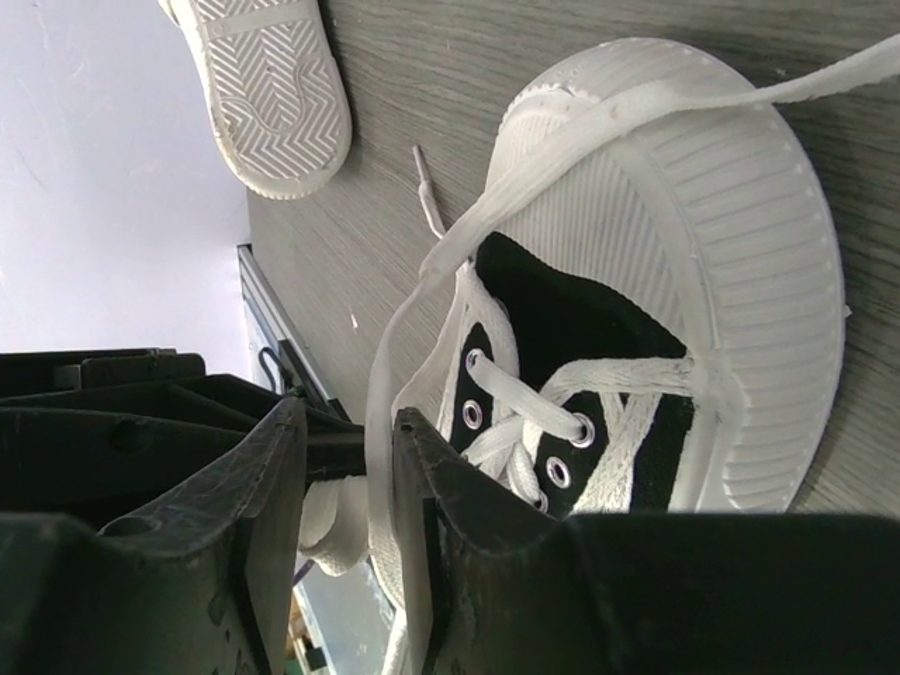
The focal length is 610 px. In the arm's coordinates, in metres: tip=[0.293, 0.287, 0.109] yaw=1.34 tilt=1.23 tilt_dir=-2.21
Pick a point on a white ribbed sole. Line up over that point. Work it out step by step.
White ribbed sole: pixel (715, 168)
Where the gripper would land: (348, 408)
Error right in the image ≈ 0.032 m
Error up in the image ≈ 0.060 m
Image right, in the arm's axes = (cos(yaw), sin(yaw)) = (cos(1.34), sin(1.34)) = (0.229, 0.973)
Image up, in the arm's axes = (-sin(yaw), cos(yaw)) = (-0.973, 0.229)
Move = error right × image right + error up × image up = 0.032 × (0.229, 0.973) + 0.060 × (-0.973, 0.229) = (-0.051, 0.045) m
Target = tip + move = (0.293, 0.287) + (-0.051, 0.045) = (0.242, 0.332) m
Distance to move = √((-0.051)² + 0.045²) = 0.068 m
Lined up before the move (within 0.02 m)? 0.068 ≥ 0.02, so no
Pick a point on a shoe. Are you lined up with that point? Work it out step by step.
Shoe: pixel (255, 38)
Where the gripper would land: (348, 408)
Error right in the image ≈ -0.253 m
Error up in the image ≈ 0.072 m
Image right, in the arm's axes = (cos(yaw), sin(yaw)) = (cos(1.34), sin(1.34)) = (0.229, 0.973)
Image up, in the arm's axes = (-sin(yaw), cos(yaw)) = (-0.973, 0.229)
Move = error right × image right + error up × image up = -0.253 × (0.229, 0.973) + 0.072 × (-0.973, 0.229) = (-0.128, -0.230) m
Target = tip + move = (0.293, 0.287) + (-0.128, -0.230) = (0.165, 0.057) m
Distance to move = √((-0.128)² + (-0.230)²) = 0.263 m
Lined up (within 0.02 m)? 0.263 ≥ 0.02, so no
